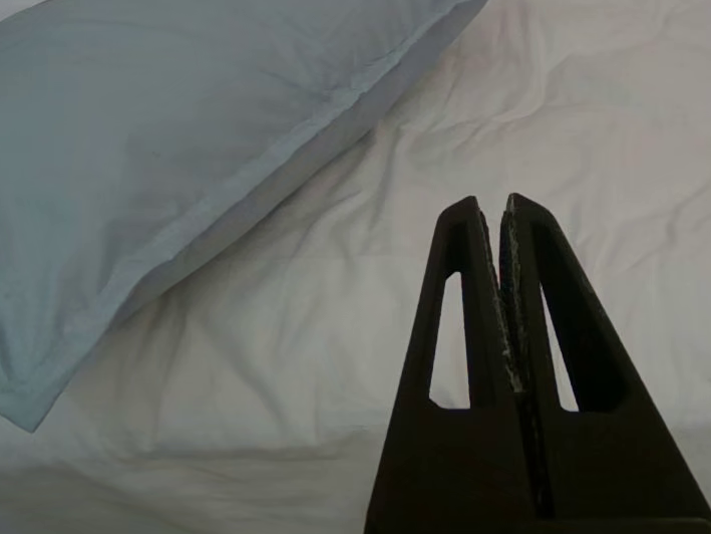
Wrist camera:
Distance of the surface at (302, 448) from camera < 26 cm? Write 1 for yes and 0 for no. 0
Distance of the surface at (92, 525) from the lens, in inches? The depth is 18.7 in.
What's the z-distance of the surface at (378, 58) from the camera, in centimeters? Somewhere near 48.7 cm.
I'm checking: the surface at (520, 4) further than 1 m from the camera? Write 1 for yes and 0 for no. 0
